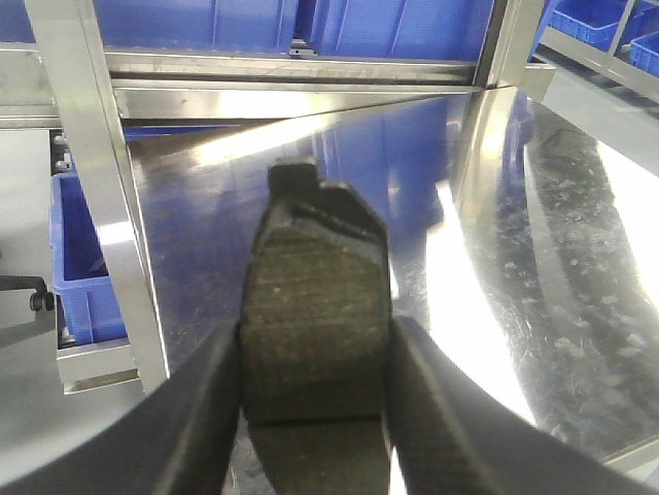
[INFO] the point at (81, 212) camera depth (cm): 108
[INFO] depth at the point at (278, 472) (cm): 12
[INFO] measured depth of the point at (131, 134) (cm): 65
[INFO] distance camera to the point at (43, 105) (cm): 61
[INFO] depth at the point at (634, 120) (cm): 256
